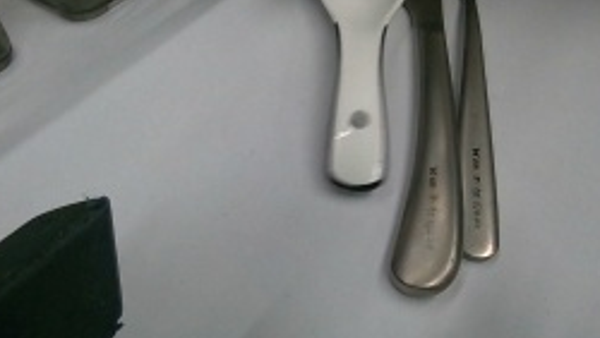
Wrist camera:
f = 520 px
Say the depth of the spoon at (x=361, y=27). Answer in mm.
Close to 195 mm.

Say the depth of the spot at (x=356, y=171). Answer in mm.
Close to 160 mm.

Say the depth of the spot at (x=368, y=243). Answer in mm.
Close to 146 mm.

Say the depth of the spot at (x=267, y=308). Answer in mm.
Close to 133 mm.

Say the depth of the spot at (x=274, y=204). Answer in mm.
Close to 153 mm.

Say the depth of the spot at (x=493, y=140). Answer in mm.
Close to 172 mm.

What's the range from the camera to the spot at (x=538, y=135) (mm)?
That's 174 mm.

